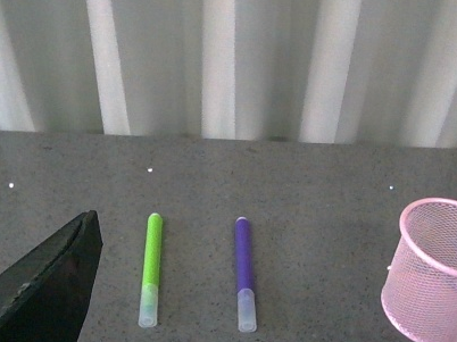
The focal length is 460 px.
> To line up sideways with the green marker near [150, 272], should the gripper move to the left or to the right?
Left
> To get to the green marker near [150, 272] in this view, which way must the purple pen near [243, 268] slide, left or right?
Left
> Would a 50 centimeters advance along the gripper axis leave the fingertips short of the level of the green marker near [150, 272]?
No
